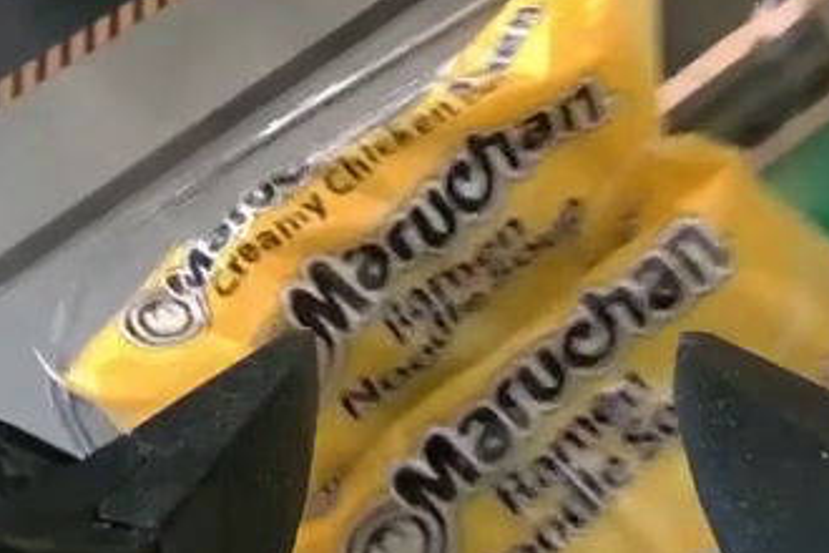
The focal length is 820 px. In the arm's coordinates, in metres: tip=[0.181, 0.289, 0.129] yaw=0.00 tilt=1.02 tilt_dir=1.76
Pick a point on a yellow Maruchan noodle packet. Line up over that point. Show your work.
Yellow Maruchan noodle packet: pixel (403, 242)
Spot straight below the gripper: (582, 532)
Gap right in the image: about -0.024 m
Gap up in the image: about 0.043 m
Image right, in the arm's axes = (cos(yaw), sin(yaw)) = (cos(0.00), sin(0.00)) = (1.000, 0.000)
Image up, in the arm's axes = (-sin(yaw), cos(yaw)) = (0.000, 1.000)
Move = gap right * image right + gap up * image up = -0.024 * (1.000, 0.000) + 0.043 * (0.000, 1.000) = (-0.024, 0.043) m
Goal = tip + move = (0.181, 0.289) + (-0.024, 0.043) = (0.157, 0.332) m
Length of the move = sqrt((-0.024)^2 + 0.043^2) = 0.049 m
Lined up before the move (within 0.02 m)? 0.049 >= 0.02, so no
